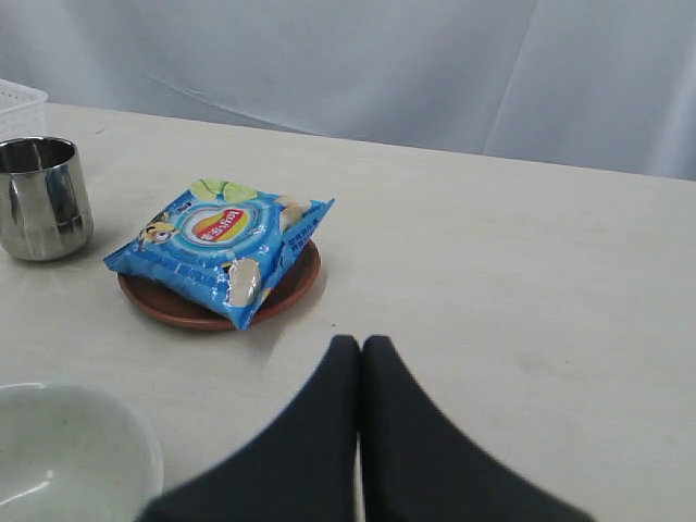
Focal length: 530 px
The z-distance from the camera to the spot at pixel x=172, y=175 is 23.6 in.
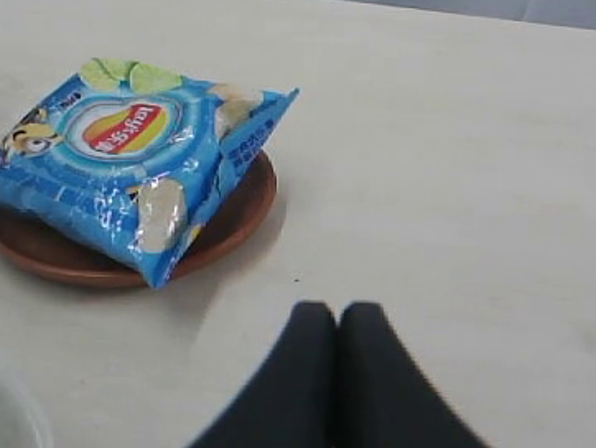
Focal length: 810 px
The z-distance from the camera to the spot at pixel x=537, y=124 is 21.6 in.
